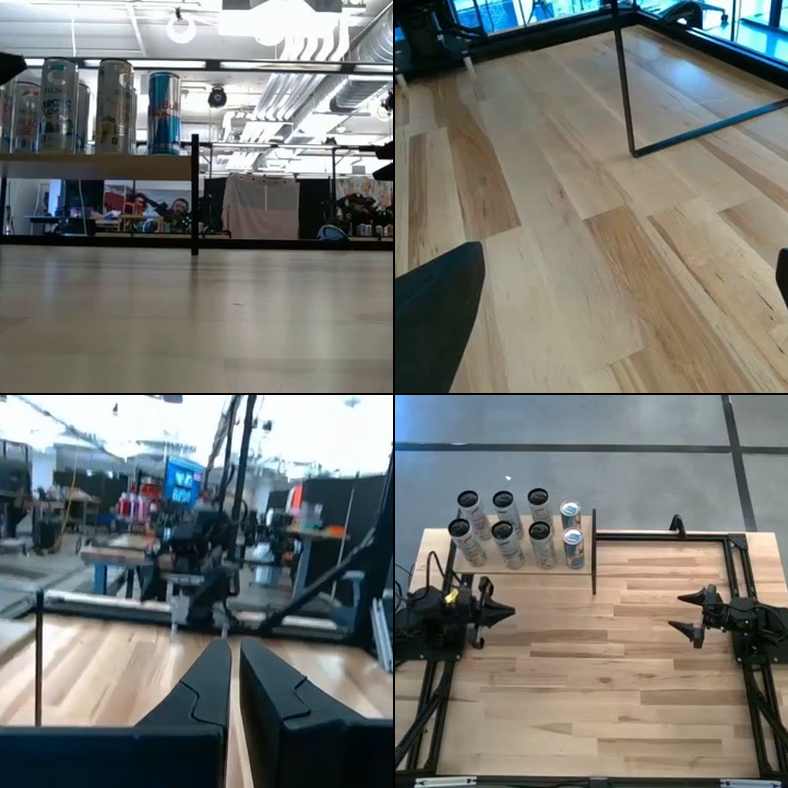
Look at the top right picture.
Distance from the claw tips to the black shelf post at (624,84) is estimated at 24.6 cm.
